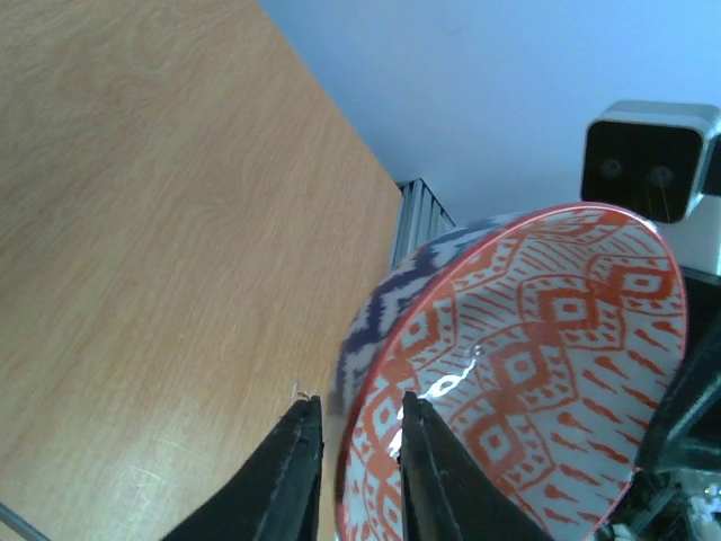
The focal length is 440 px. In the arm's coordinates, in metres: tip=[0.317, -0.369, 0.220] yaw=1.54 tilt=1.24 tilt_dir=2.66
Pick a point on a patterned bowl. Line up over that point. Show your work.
Patterned bowl: pixel (536, 326)
Spot straight below the gripper: (16, 482)
Error right in the image: about 0.065 m
Error up in the image: about 0.040 m
Image right, in the arm's axes = (cos(yaw), sin(yaw)) = (cos(1.54), sin(1.54)) = (0.031, 1.000)
Image up, in the arm's axes = (-sin(yaw), cos(yaw)) = (-1.000, 0.031)
Move = error right * image right + error up * image up = 0.065 * (0.031, 1.000) + 0.040 * (-1.000, 0.031) = (-0.038, 0.066) m
New position = tip + move = (0.317, -0.369) + (-0.038, 0.066) = (0.279, -0.303) m
Length of the move = sqrt((-0.038)^2 + 0.066^2) = 0.076 m
Already lined up (within 0.02 m)? 0.076 >= 0.02, so no
